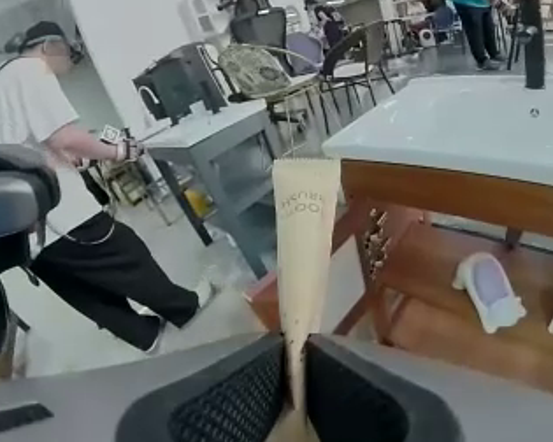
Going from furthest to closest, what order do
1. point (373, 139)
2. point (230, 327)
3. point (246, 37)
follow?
point (246, 37) > point (230, 327) > point (373, 139)

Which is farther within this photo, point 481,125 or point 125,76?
point 125,76

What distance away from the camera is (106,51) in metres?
2.263

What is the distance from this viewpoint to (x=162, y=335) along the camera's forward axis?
1.272 meters

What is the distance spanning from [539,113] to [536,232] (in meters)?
0.215

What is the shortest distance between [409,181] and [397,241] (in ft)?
1.043

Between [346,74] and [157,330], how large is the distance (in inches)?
71.19

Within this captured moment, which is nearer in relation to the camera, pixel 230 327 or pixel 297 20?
pixel 230 327

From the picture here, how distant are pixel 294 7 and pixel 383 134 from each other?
222.07 inches

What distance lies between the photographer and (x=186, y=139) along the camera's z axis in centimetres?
99.1

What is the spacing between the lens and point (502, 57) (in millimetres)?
2001

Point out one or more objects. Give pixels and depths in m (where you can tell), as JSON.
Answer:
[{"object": "white pouch", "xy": [488, 290], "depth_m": 0.408}, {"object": "long tan paper packet", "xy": [304, 237]}]

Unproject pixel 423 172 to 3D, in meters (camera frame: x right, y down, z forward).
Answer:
(0.197, -0.064, 0.321)

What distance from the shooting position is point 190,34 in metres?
3.114

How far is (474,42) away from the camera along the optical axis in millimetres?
1969

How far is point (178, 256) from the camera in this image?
1.831 m

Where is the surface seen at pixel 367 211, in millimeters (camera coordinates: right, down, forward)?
(168, -17, 472)

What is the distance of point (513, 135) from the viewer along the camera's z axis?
10.23 inches
